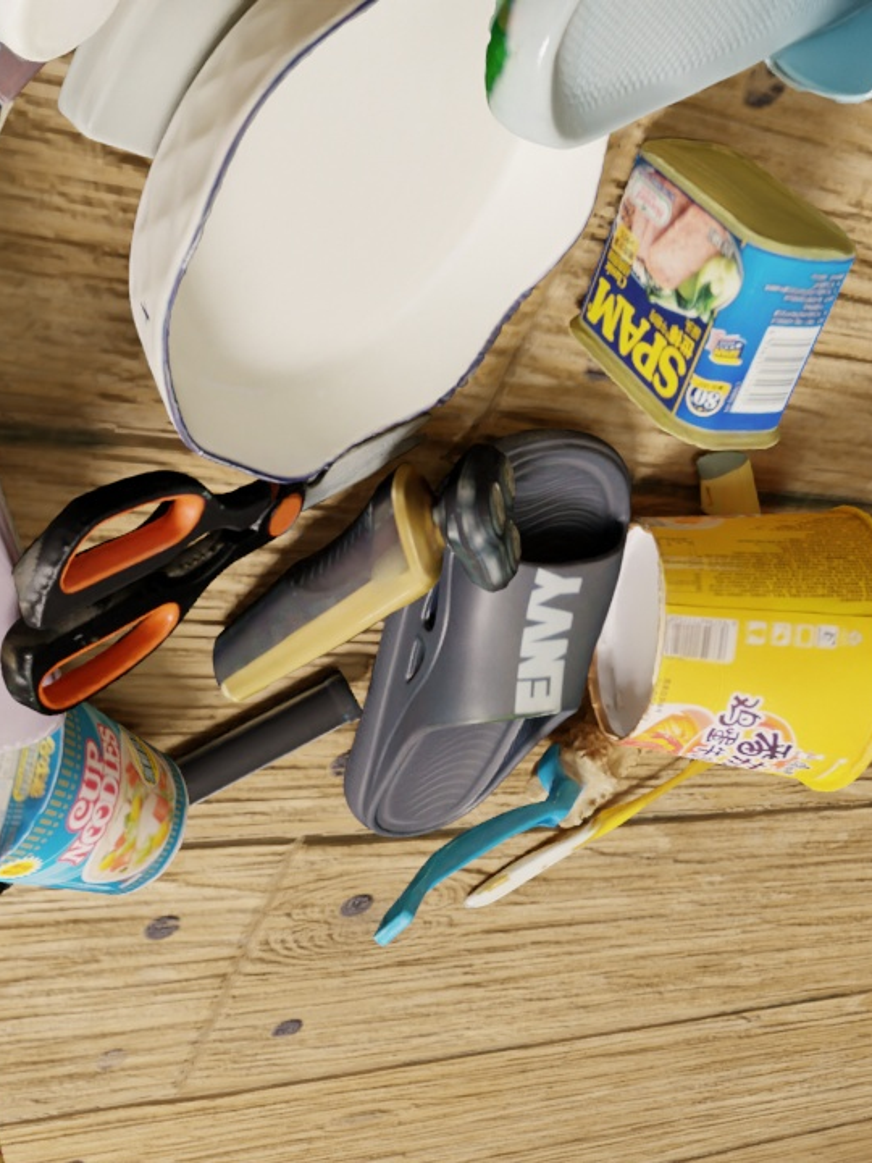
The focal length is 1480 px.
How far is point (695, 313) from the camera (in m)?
0.55
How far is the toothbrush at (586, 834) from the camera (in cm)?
89.8
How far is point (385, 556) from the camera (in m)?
0.60
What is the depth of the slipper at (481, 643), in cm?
71.1
